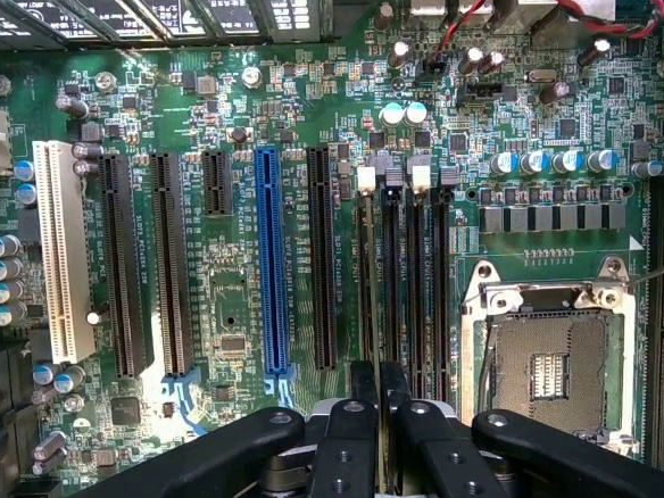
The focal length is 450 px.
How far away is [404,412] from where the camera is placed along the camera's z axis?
113 millimetres

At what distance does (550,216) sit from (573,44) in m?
0.070

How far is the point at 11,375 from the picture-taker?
17.7 centimetres

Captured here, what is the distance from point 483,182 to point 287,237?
0.085 m

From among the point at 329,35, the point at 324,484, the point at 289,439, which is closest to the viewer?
the point at 324,484

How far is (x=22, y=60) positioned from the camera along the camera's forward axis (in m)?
0.180

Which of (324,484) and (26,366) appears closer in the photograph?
(324,484)

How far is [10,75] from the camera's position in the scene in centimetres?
18.1

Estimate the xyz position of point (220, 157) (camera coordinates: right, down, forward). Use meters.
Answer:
(-0.045, -0.037, 0.181)

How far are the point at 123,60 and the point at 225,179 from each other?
0.063 m

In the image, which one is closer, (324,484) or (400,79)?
(324,484)

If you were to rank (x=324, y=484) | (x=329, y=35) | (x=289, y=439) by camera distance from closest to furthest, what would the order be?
(x=324, y=484), (x=289, y=439), (x=329, y=35)

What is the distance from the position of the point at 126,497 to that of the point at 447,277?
5.59 inches

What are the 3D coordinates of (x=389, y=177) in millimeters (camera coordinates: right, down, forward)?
(22, -27, 169)

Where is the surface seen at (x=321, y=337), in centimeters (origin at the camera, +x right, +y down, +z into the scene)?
(-0.4, 3.7, 18.6)

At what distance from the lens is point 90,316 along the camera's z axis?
0.586 ft

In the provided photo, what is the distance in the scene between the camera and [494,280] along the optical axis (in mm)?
188

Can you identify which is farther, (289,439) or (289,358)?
(289,358)

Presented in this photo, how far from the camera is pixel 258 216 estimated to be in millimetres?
181

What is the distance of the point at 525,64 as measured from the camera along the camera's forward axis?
7.15 inches

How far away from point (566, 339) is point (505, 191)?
0.069 m

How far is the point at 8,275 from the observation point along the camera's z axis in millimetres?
180

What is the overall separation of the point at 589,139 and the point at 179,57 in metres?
0.173
